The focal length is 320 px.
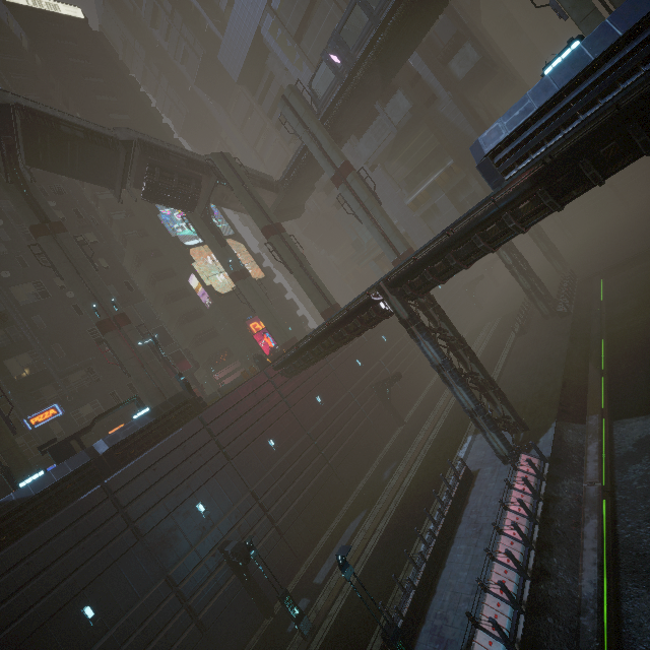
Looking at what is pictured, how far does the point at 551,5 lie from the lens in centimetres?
1694

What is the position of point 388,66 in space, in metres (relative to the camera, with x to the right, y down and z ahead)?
(5.17, -21.04, 26.45)

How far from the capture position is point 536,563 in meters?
12.2

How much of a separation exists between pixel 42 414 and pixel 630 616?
116 feet

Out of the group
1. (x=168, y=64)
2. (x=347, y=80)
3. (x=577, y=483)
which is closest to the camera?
(x=577, y=483)

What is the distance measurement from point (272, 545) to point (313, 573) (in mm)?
2971

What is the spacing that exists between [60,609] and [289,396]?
53.4 ft

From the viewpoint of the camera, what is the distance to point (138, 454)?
19172 millimetres

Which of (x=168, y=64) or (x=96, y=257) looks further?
(x=168, y=64)

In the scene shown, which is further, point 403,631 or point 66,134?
point 66,134

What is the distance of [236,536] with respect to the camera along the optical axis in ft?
65.1

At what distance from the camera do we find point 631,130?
384 inches

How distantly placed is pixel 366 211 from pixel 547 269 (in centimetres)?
3662

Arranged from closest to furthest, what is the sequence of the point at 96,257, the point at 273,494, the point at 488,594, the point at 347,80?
the point at 488,594 → the point at 273,494 → the point at 347,80 → the point at 96,257

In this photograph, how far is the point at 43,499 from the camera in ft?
53.4

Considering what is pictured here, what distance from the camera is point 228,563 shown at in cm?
1880

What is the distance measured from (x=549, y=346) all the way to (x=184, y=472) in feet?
93.9

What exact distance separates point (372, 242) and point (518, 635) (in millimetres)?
41732

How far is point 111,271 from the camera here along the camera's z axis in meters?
32.0

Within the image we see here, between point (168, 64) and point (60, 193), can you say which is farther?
point (168, 64)

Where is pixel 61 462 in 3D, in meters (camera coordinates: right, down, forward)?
(-15.81, 8.26, 19.50)

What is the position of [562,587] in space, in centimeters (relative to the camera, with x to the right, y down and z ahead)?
(843, 933, 1155)

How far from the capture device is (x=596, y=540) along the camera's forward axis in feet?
38.7
